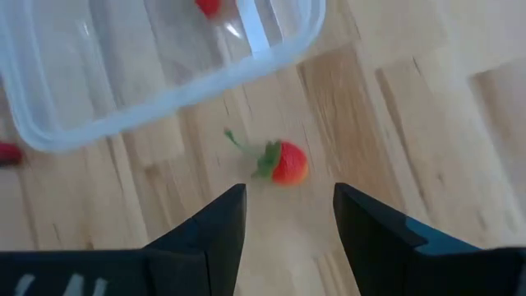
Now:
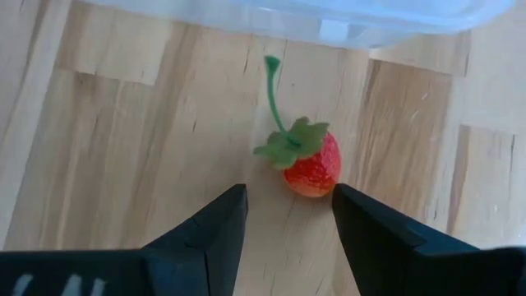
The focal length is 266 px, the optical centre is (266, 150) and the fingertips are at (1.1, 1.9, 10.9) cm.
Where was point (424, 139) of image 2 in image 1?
[355, 91]
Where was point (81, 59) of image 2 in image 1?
[143, 161]
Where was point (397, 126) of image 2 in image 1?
[333, 93]
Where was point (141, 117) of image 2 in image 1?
[188, 172]
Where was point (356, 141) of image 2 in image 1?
[313, 117]
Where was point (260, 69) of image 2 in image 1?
[236, 108]
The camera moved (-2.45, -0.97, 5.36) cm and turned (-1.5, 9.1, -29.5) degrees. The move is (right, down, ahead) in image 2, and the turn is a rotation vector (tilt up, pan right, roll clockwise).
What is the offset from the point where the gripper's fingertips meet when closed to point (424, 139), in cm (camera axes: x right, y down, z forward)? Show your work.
Match in image 1: (355, 91)
Lens distortion: small
Without the rotation = (355, 91) rotated by (1.5, -9.1, 29.5) degrees = (330, 126)
Shift in x = 330 - 424 = -94 px
Pixels from centre = 330 - 266 = 64 px
Depth = (focal length * move right - pixels from centre * move ahead) / shift = (266 * (-2.45) - 64 * 5.36) / (-94) = (-651.7 - 343.04) / (-94) = -994.74 / (-94) = 10.6 cm
Right of the camera = (x - centre x) * depth / focal length = (424 - 266) * 10.6 / 266 = 6.3 cm
Down from the camera = (y - centre y) * depth / focal length = (139 - 150) * 10.6 / 266 = -0.4 cm
Offset = (right, down, depth) - fingertips = (6.3, -0.4, 10.6) - (1.1, 1.9, 10.9) = (5.2, -2.3, -0.3) cm
Is that point where the fingertips would close? no
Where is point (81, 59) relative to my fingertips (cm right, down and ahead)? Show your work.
Match in image 1: (143, 161)
Lens distortion: small
Without the rotation = (143, 161) rotated by (1.5, -9.1, 29.5) degrees = (102, 76)
Shift in x = 102 - 81 = 21 px
Pixels from centre = 102 - 266 = -164 px
Depth = (focal length * move right - pixels from centre * move ahead) / shift = (266 * (-2.45) - (-164) * 5.36) / 21 = (-651.7 - (-879.04)) / 21 = 227.34 / 21 = 10.8 cm
Right of the camera = (x - centre x) * depth / focal length = (81 - 266) * 10.8 / 266 = -7.5 cm
Down from the camera = (y - centre y) * depth / focal length = (59 - 150) * 10.8 / 266 = -3.7 cm
Offset = (right, down, depth) - fingertips = (-7.5, -3.7, 10.8) - (1.1, 1.9, 10.9) = (-8.6, -5.6, -0.1) cm
Is that point where the fingertips would close? no
